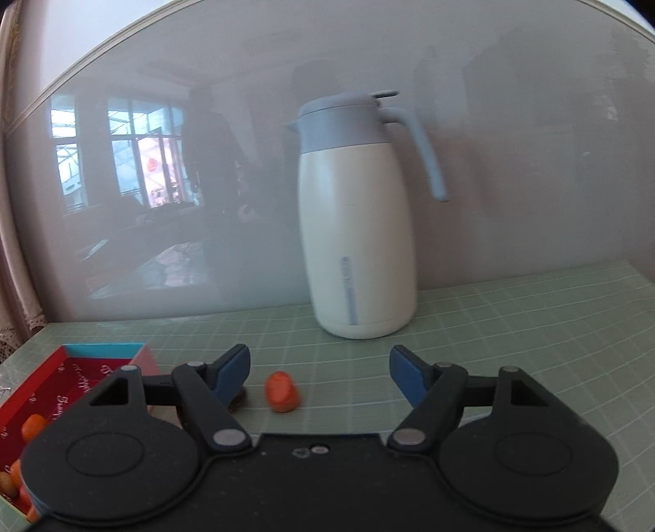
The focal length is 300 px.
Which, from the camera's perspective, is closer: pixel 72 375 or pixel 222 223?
pixel 72 375

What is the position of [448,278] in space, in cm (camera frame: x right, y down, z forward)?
(19.1, 0.0, 43.2)

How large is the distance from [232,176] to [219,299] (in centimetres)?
20.4

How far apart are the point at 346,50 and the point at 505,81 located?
0.236m

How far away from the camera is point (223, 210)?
17.15 inches

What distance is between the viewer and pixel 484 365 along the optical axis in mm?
253

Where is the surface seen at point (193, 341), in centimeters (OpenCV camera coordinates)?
(-17.5, 8.6, 38.5)

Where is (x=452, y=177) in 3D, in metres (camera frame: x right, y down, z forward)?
(0.183, -0.139, 0.381)

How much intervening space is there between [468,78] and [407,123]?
0.181m

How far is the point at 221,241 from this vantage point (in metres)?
0.453

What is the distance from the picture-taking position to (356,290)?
30.8cm

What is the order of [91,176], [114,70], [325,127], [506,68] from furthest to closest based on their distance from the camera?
1. [91,176]
2. [114,70]
3. [506,68]
4. [325,127]

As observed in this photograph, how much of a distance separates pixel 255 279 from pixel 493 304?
34.6 centimetres

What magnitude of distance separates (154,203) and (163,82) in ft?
0.673

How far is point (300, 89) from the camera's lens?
0.360 metres

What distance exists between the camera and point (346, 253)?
299 mm

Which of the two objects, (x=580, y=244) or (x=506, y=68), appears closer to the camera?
(x=506, y=68)

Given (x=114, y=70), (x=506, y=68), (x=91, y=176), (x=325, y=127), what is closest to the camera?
(x=325, y=127)

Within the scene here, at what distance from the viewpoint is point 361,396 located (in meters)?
0.254

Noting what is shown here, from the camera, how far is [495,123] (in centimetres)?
34.3

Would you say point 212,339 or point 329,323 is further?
point 212,339

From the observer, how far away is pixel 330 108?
262 mm

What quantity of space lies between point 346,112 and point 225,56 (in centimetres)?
24.9
